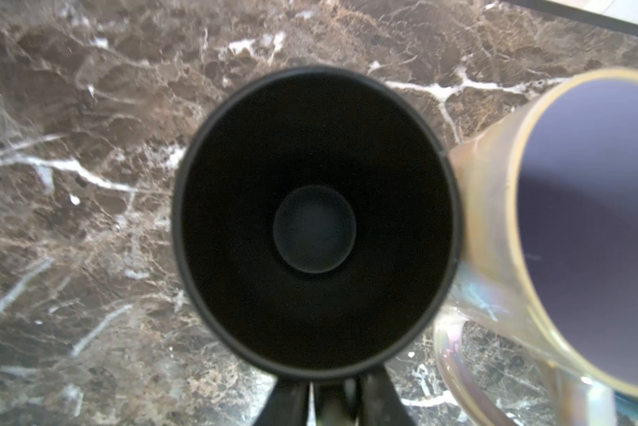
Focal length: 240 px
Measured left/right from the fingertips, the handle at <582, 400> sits 0.08m to the right.
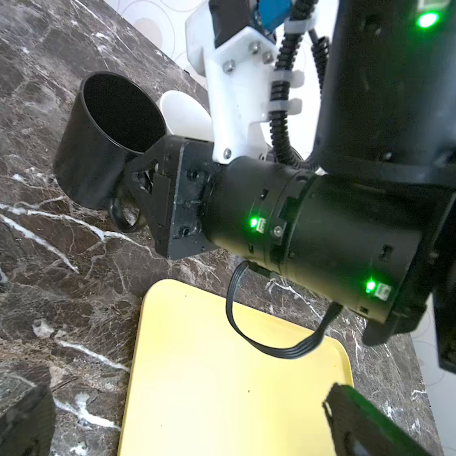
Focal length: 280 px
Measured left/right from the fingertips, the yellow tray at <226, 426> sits 0.04m to the right.
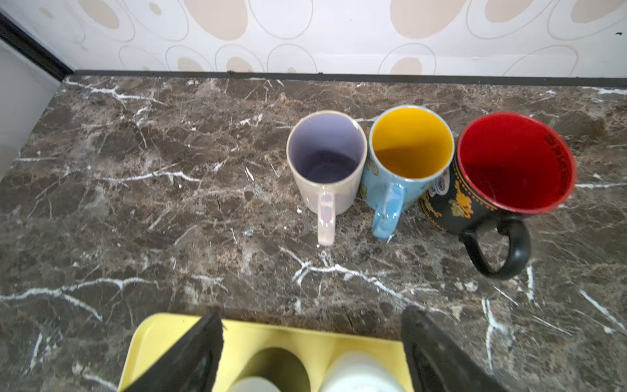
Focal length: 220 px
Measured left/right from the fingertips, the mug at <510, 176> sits 0.25m to the right.
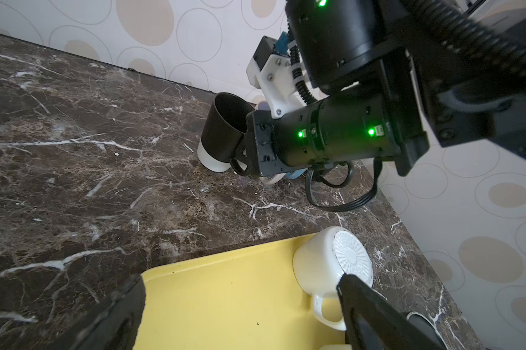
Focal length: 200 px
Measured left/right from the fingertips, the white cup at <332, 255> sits 0.12m to the right.
